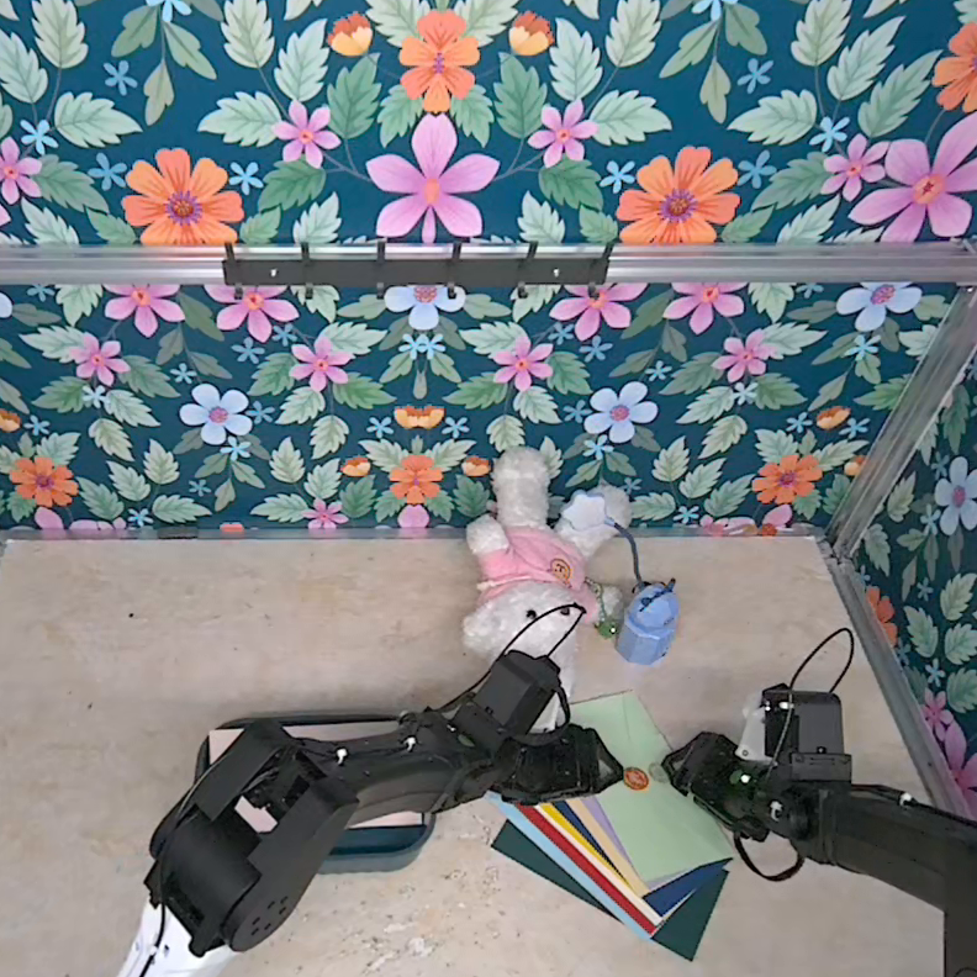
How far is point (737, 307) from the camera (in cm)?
100.8
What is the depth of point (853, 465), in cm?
117.9
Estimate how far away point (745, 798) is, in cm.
82.8
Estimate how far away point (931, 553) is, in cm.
108.8
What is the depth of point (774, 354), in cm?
105.8
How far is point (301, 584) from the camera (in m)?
1.177
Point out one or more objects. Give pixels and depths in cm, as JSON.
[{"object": "blue faceted toy figure", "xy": [653, 610], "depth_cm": 103.4}, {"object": "dark green envelope", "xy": [684, 936], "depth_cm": 88.7}]
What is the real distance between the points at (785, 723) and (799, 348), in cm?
50.6
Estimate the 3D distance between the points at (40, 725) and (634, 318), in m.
0.826
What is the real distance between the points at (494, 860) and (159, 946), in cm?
43.2
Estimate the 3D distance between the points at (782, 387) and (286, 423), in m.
0.603
